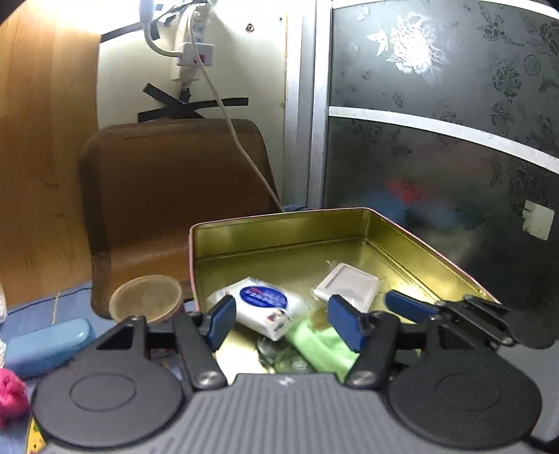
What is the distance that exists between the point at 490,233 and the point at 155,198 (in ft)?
1.890

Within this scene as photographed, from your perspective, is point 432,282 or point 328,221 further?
point 328,221

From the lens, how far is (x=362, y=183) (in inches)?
20.79

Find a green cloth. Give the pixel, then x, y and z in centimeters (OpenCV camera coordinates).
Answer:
[321, 346], at (3.3, 9.7, 22.1)

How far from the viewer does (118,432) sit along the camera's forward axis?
3.4cm

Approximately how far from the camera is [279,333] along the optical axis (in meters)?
0.241

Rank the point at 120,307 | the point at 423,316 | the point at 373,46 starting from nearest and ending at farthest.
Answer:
the point at 423,316
the point at 120,307
the point at 373,46

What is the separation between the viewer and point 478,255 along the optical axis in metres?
0.371

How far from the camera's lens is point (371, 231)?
43.7 centimetres

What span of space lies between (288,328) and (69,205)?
1.348 ft

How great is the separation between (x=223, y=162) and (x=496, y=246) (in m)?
0.511

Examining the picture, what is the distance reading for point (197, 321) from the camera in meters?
0.101

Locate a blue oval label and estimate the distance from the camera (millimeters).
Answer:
(264, 296), 286 millimeters

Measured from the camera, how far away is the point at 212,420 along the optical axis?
0.143 feet

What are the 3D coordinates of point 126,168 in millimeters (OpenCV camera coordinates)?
(-261, -117, 357)

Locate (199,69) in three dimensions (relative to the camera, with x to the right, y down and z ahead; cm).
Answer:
(-15.0, -29.5, 36.1)

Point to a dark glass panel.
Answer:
(454, 157)

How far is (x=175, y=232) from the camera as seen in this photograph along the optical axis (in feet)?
1.417

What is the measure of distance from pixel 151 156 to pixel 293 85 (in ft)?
1.158

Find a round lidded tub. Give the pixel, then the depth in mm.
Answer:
(145, 302), 233 mm

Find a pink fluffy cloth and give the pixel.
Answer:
(12,393)

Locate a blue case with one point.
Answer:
(49,344)

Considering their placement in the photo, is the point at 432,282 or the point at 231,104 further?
the point at 231,104
